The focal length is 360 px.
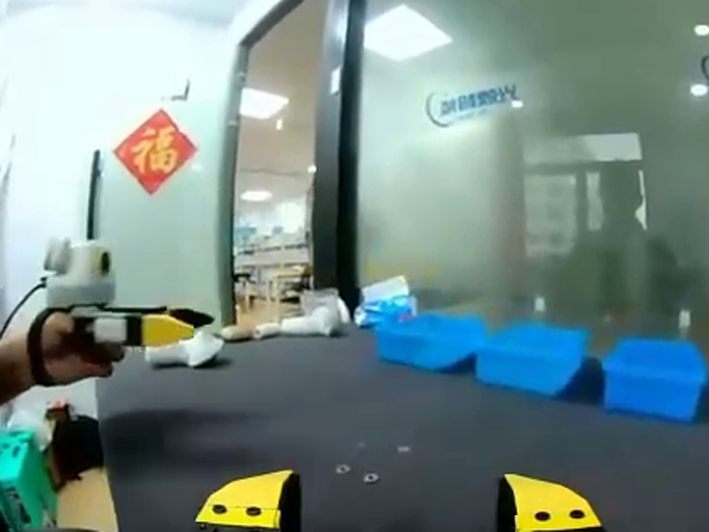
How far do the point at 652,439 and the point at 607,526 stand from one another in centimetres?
13.8

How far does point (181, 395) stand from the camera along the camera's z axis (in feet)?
1.283

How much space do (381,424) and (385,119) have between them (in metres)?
0.859

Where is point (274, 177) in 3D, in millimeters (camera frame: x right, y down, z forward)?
(-367, -404, 1582)

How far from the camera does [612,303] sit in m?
0.515

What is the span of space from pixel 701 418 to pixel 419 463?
0.992ft

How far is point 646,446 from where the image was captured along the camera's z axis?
0.657 feet

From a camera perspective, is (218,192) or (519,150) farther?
(218,192)

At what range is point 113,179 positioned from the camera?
56.70 inches

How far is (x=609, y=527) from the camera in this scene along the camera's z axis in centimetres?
12.7

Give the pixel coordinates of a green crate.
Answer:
(5, 473)

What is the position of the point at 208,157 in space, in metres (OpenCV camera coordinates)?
(-0.774, -0.581, 1.729)

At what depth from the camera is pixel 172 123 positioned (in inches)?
62.86

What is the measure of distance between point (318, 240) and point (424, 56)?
622 mm

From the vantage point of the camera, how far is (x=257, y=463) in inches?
9.73

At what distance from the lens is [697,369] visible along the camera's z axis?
24.9 centimetres

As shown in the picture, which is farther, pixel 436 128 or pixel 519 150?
pixel 436 128

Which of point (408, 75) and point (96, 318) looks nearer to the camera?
point (96, 318)
